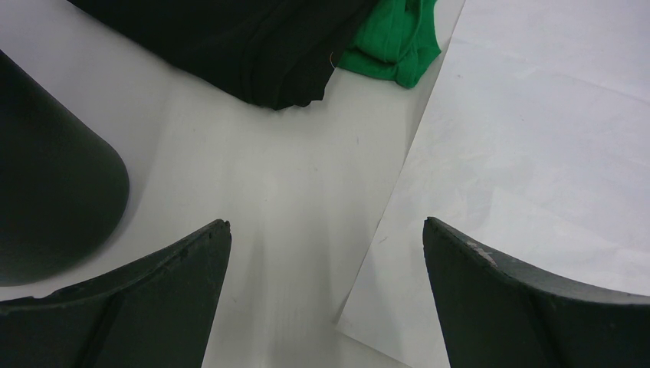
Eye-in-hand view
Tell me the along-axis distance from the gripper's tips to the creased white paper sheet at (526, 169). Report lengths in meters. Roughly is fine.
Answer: 0.07 meters
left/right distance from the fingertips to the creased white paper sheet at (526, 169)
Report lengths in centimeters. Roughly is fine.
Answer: right by 14 centimeters
